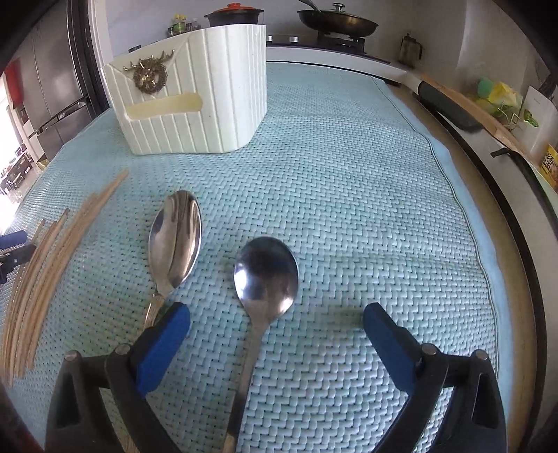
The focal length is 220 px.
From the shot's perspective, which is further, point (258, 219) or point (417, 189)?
point (417, 189)

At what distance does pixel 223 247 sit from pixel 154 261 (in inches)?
1.79

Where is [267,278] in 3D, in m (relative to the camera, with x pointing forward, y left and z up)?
(0.104, 0.004, -0.018)

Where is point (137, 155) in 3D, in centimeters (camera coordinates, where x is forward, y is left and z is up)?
(20.3, 16.5, 10.2)

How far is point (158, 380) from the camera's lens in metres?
0.065

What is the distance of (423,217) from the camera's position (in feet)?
0.500

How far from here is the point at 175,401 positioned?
0.269 ft

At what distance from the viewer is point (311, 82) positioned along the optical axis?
35.4 cm

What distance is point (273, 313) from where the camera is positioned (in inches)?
4.13

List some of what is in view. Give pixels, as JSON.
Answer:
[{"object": "frying pan", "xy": [338, 21]}]

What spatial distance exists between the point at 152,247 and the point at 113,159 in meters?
0.203

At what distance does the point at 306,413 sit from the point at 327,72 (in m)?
0.632

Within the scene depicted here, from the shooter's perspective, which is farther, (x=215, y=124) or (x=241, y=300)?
(x=215, y=124)

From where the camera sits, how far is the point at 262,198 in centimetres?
16.0

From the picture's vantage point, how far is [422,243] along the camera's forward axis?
0.138 m

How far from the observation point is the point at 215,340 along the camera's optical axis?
10.4 cm

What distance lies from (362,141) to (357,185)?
0.084 metres

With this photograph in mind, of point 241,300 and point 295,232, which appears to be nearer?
point 241,300
